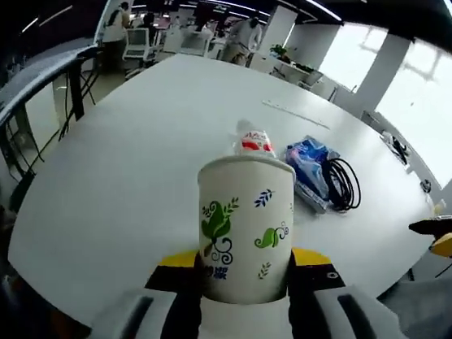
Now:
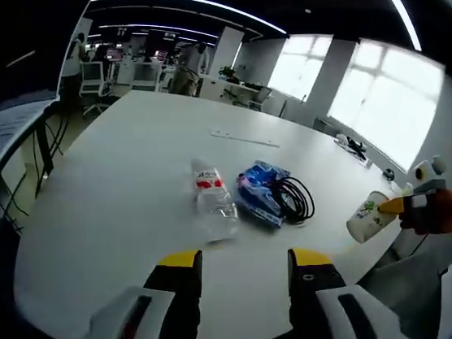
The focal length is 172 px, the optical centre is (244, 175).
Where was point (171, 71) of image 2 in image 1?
[220, 42]
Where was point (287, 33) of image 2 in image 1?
[341, 20]
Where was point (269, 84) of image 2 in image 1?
[320, 69]
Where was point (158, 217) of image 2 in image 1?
[191, 175]
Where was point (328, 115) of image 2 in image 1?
[376, 110]
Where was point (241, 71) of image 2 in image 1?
[293, 52]
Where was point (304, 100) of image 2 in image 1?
[354, 91]
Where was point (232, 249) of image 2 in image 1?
hidden
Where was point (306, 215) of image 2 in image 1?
[351, 205]
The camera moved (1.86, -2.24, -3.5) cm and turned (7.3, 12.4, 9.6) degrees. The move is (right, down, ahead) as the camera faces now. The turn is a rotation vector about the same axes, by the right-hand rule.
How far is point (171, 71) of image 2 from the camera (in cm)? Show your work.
In image 1: (220, 42)
Lens distortion: too large to triangulate
Depth by eye ≈ 252.6 cm
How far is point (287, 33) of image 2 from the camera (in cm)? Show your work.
In image 1: (341, 20)
Lens distortion: too large to triangulate
Depth by eye ≈ 348.5 cm
